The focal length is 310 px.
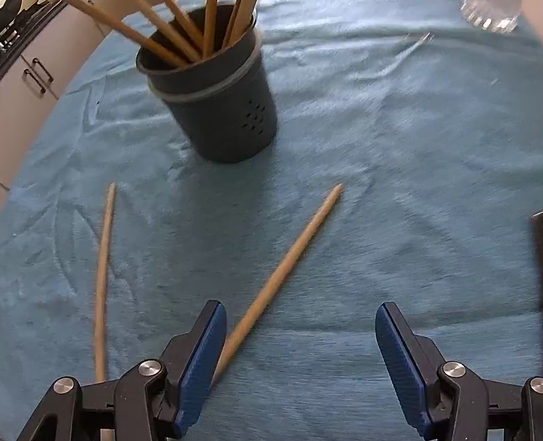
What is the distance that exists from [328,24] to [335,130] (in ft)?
0.552

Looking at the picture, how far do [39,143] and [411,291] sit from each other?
0.479 metres

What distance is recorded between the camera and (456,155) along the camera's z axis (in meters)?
0.198

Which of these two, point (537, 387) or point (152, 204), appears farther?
point (152, 204)

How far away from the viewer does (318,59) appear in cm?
27.2

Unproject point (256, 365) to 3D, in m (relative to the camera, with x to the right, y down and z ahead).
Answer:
(-0.011, 0.086, 0.171)

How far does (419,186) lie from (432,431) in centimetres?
17.1

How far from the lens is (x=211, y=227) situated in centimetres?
21.9

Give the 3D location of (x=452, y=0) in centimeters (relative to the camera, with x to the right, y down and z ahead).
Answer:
(23.8, -30.7, 29.2)

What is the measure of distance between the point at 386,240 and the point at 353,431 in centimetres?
11.9

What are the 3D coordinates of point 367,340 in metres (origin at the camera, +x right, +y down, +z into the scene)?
(0.054, 0.069, 0.163)

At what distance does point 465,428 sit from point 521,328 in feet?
0.476

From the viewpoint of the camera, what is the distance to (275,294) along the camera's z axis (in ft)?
0.617

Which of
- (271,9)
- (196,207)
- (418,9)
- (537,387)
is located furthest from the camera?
(271,9)

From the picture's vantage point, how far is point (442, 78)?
9.15 inches

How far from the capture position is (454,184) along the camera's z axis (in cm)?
19.0

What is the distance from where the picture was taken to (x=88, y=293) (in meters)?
0.220

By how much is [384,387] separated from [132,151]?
0.284 meters

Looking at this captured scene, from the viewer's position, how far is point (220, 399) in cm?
16.6

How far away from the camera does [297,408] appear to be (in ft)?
0.508

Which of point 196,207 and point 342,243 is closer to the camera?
point 342,243

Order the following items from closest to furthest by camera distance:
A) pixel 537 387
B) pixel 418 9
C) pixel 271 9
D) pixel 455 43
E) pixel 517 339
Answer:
pixel 537 387
pixel 517 339
pixel 455 43
pixel 418 9
pixel 271 9
